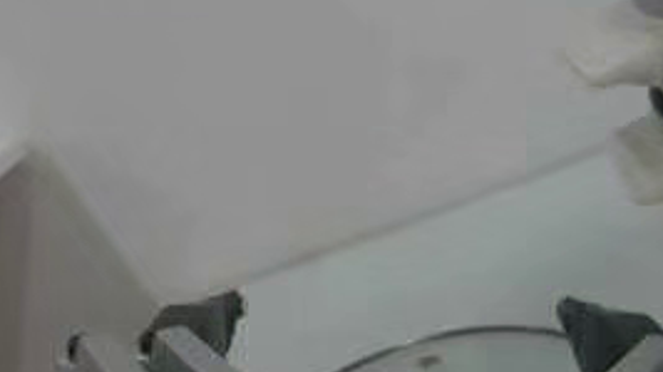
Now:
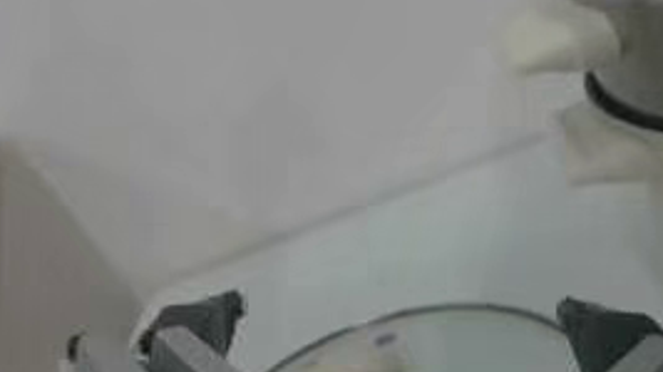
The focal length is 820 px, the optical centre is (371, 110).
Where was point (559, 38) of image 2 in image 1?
[630, 48]
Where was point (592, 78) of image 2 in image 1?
[658, 91]
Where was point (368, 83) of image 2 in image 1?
[408, 96]
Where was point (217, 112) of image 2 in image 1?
[253, 124]
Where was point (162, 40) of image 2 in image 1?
[200, 50]
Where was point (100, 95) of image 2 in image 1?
[136, 104]
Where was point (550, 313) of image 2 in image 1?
hidden
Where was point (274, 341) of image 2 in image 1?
[311, 358]
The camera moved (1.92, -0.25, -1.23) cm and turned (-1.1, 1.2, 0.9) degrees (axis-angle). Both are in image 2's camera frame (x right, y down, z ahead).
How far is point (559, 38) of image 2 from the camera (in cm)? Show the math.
Match in image 1: (630, 48)
Lens distortion: small
Corrected for the turn = (630, 48) rotated by (1.1, -1.2, -0.9) degrees = (611, 29)
Disparity in x = 611 - 559 = 52 px
Pixels from centre = 611 - 371 = 240 px
Depth = (focal length * move right - pixels from centre * move ahead) / disparity = (820 * 1.92 - 240 * (-1.23)) / 52 = (1574.4 - (-295.2)) / 52 = 1869.6 / 52 = 36.0 cm
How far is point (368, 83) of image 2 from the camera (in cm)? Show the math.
Match in image 1: (408, 96)
Lens distortion: small
Corrected for the turn = (408, 96) rotated by (1.1, -1.2, -0.9) degrees = (390, 80)
Disparity in x = 390 - 368 = 22 px
Pixels from centre = 390 - 371 = 19 px
Depth = (focal length * move right - pixels from centre * move ahead) / disparity = (820 * 1.92 - 19 * (-1.23)) / 22 = (1574.4 - (-23.37)) / 22 = 1597.77 / 22 = 72.6 cm
